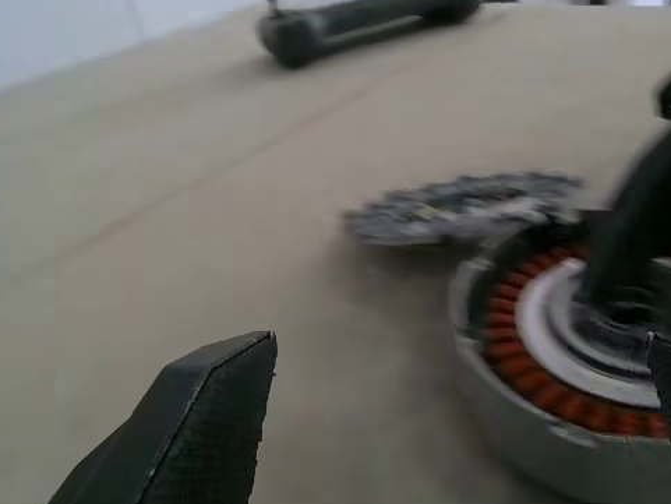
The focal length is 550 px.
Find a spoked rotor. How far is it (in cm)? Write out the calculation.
Position in the image: (462, 207)
Endpoints: (344, 218), (565, 203)
Size in the image = sqrt((565 - 344)^2 + (218 - 203)^2) = 222 px
Physical size: about 8.6 cm
Depth = focal length * physical size / size in the image = 550 * 8.6 / 222 = 21.3 cm
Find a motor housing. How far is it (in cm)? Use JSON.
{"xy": [551, 384], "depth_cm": 12.6}
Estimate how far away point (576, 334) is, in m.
0.136
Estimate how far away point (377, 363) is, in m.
0.165
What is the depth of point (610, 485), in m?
0.113
